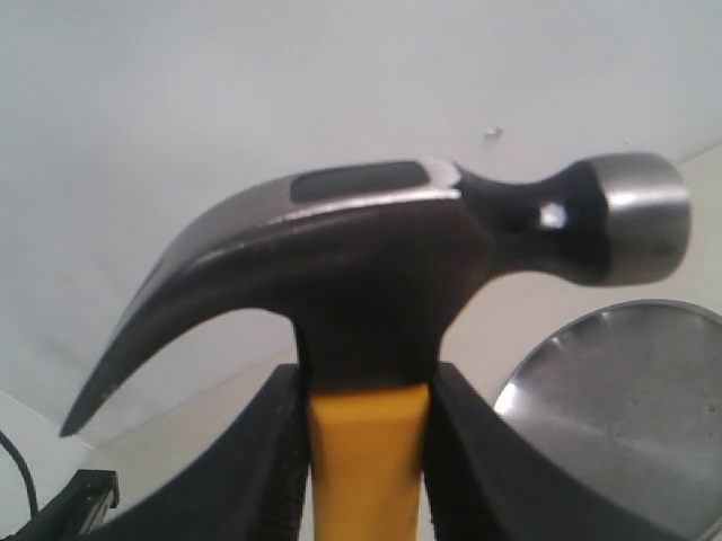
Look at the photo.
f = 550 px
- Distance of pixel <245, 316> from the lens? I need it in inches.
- 34.3 in.
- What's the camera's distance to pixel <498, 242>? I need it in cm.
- 8.4 cm.
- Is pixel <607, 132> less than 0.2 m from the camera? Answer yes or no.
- No.
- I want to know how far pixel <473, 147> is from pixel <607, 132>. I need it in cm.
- 12.1 cm.
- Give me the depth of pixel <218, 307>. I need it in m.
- 0.083 m.
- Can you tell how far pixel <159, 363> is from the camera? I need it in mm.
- 1047 mm.
